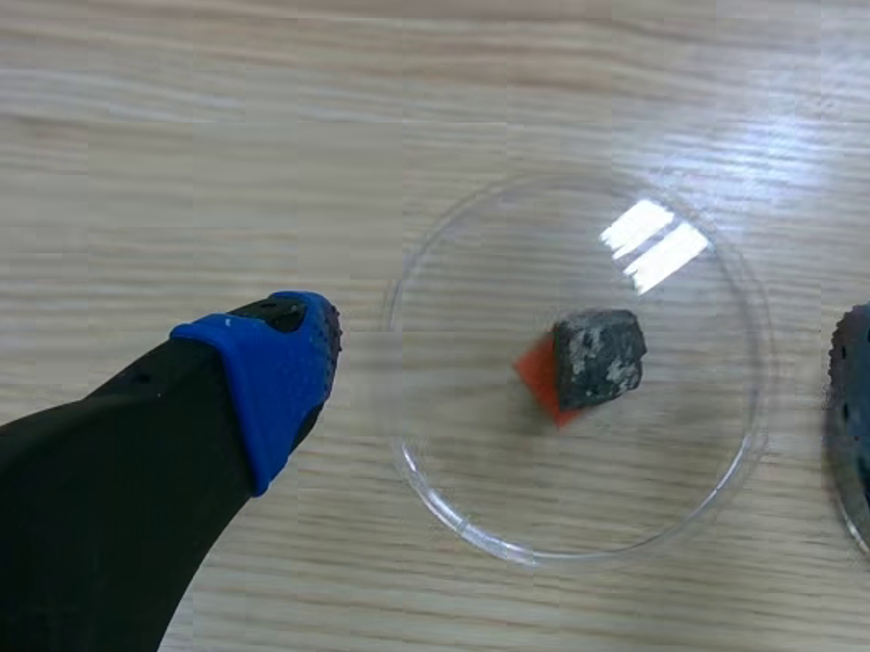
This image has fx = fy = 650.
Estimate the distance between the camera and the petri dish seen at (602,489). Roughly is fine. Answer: 158 millimeters
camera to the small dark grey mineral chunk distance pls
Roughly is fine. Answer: 142 millimeters
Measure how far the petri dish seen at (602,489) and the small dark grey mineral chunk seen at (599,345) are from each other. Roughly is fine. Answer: 40 millimeters
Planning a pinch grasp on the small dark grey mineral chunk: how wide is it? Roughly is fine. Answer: 20 millimeters
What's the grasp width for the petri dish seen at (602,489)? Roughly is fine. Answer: 97 millimeters
